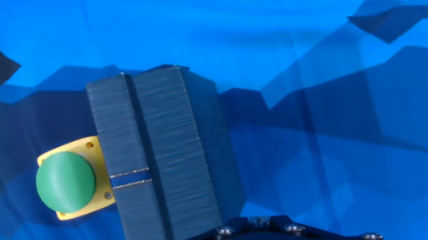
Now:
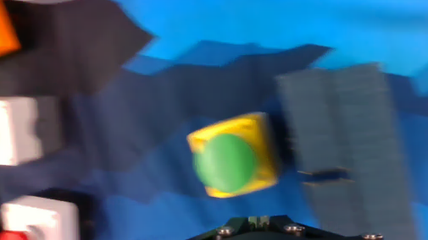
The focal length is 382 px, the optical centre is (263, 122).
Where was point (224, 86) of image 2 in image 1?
[85, 110]
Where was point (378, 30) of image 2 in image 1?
[224, 48]
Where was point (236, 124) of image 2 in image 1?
[80, 142]
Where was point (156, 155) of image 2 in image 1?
[21, 185]
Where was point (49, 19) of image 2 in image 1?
out of view
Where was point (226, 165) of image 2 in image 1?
[64, 182]
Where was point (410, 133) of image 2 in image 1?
[262, 144]
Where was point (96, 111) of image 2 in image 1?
out of view
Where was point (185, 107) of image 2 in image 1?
[48, 134]
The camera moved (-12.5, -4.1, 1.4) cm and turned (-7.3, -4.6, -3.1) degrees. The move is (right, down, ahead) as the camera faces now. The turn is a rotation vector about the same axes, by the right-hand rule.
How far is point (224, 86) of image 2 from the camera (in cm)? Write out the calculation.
Same point in image 1: (85, 110)
Lens distortion: small
Without the rotation = (85, 110) rotated by (7.3, 4.6, 3.1) degrees = (121, 53)
Parallax in x = 121 − 224 = -103 px
Pixels from centre = 121 − 263 = -142 px
Depth = (focal length × move right − pixels from centre × move ahead) / parallax = (382 × (-12.5) − (-142) × 1.4) / (-103) = (-4775 − (-198.8)) / (-103) = -4576.2 / (-103) = 44.4 cm
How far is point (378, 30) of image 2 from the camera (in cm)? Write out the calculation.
Same point in image 1: (224, 48)
Lens distortion: small
Without the rotation = (224, 48) rotated by (7.3, 4.6, 3.1) degrees = (260, -5)
Parallax in x = 260 − 378 = -118 px
Pixels from centre = 260 − 263 = -3 px
Depth = (focal length × move right − pixels from centre × move ahead) / parallax = (382 × (-12.5) − (-3) × 1.4) / (-118) = (-4775 − (-4.2)) / (-118) = -4770.8 / (-118) = 40.4 cm
